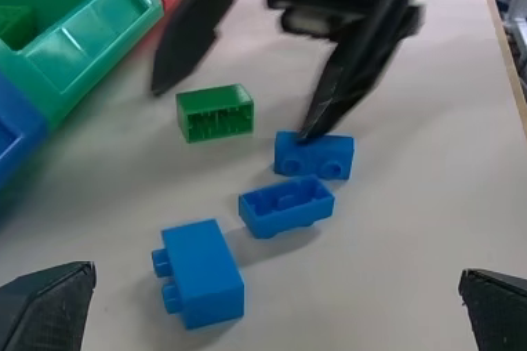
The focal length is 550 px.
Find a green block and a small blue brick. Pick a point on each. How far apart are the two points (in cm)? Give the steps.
Green block: at (211, 114), depth ~ 24.9 cm
Small blue brick: at (203, 289), depth ~ 16.8 cm
Difference in the image plane ~ 7.4 cm
Depth difference = 24.9 - 16.8 = 8.1 cm
Distance = sqrt(difference in the image plane**2 + depth difference**2) = sqrt(7.4**2 + 8.1**2) = 11.0 cm
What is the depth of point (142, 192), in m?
0.226
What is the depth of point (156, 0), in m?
0.290
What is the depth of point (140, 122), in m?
0.264
